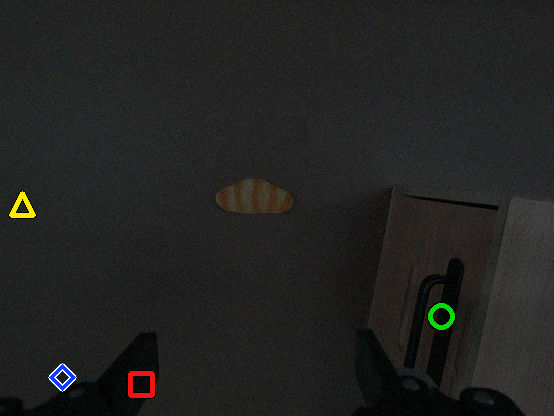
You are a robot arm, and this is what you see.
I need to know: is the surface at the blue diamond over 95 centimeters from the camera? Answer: No.
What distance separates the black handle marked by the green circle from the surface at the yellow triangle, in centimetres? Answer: 71.6 centimeters.
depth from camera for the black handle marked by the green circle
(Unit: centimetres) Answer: 36.1 centimeters.
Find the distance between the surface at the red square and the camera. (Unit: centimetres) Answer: 12.9 centimeters.
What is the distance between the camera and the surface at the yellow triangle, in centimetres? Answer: 62.2 centimeters.
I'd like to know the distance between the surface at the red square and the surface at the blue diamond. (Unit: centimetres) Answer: 69.2 centimeters.
